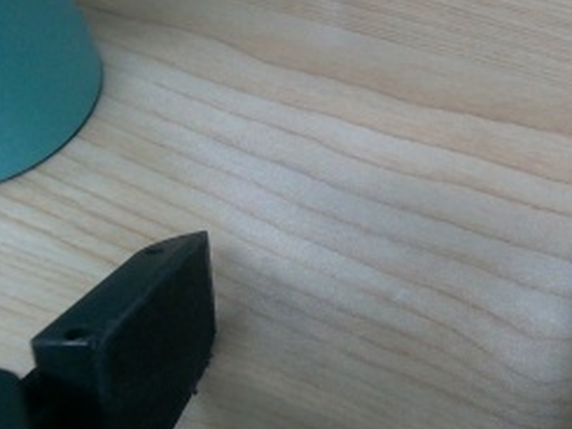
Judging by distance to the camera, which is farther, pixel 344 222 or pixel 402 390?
pixel 344 222

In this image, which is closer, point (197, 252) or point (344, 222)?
point (197, 252)

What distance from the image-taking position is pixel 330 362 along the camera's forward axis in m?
0.10

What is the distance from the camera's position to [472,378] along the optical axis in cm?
9.3

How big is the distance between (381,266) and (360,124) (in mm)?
39

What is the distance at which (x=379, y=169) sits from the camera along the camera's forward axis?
12.0 centimetres

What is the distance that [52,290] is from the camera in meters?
0.12

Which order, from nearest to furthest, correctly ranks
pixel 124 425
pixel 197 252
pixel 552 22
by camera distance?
pixel 124 425 → pixel 197 252 → pixel 552 22

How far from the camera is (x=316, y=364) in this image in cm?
9.9

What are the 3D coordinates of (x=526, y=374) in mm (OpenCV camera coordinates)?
(47, 31, 91)

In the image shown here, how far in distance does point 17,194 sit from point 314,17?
0.09 metres

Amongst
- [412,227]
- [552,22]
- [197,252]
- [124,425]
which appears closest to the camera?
[124,425]

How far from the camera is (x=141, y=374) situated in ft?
0.23

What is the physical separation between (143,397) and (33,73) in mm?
84

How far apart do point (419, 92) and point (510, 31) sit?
0.04m

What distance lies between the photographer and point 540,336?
94 mm

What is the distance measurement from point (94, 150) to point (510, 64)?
10.9cm

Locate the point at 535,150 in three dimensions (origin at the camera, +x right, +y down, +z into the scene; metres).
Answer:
(0.060, -0.016, 0.116)

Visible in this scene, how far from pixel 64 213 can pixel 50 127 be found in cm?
2.1

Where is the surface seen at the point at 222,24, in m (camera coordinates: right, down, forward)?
(-0.017, -0.054, 0.151)

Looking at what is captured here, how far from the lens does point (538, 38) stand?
13.3 cm

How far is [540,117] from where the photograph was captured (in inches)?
4.74
